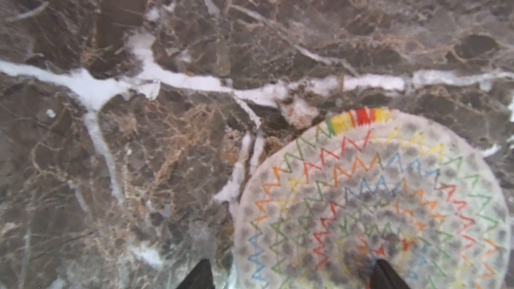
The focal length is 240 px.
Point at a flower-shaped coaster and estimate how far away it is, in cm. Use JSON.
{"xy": [379, 187], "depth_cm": 9.2}
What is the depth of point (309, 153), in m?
0.093
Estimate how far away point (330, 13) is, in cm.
9.4
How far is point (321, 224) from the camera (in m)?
0.095
